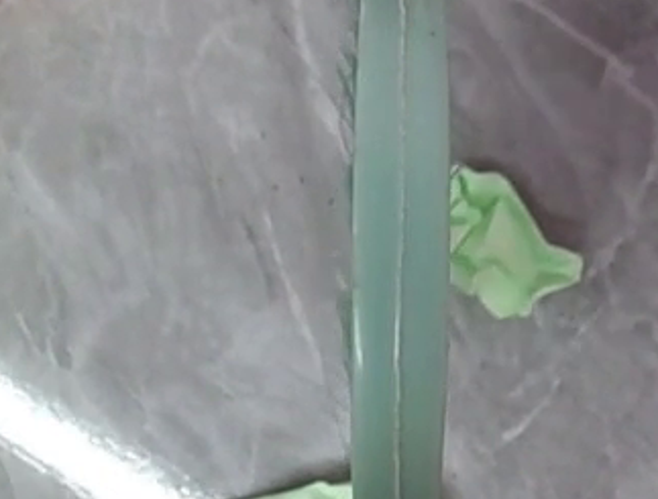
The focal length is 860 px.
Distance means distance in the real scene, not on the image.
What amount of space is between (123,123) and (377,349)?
21.9cm

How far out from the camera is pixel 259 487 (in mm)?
281

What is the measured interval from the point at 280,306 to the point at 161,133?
69 millimetres

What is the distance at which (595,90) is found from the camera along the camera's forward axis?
0.266m

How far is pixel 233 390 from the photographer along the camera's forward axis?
28.1 cm

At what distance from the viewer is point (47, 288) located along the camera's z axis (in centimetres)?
28.5

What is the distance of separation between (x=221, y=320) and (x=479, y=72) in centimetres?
11.6

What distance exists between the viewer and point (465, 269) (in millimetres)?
271

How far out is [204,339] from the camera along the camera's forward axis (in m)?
0.281

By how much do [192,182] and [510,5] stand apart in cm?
11.8

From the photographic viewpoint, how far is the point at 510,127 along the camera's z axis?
26.9 cm

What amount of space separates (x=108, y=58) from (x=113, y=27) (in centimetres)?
1.1

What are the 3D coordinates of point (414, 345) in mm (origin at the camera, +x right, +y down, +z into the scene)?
(8, 9, 80)

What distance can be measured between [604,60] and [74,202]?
0.182 metres

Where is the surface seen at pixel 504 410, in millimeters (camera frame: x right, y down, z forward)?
(56, 52, 273)

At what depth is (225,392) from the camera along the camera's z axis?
28.1cm

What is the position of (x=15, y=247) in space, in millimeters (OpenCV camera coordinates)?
(-109, 0, 286)

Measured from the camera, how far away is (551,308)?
0.271 meters
